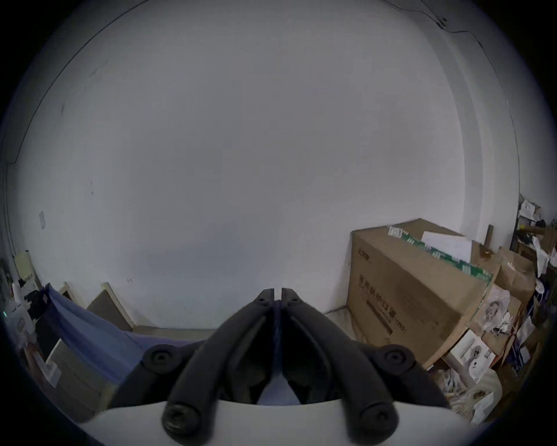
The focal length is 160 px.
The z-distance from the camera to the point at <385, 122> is 59.4 cm.
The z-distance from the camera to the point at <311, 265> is 76.8 cm.
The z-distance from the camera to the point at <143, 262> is 64.3 cm.
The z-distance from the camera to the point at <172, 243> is 64.2 cm.
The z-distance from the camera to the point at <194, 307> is 75.1 cm.
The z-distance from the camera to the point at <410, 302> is 37.1 cm.
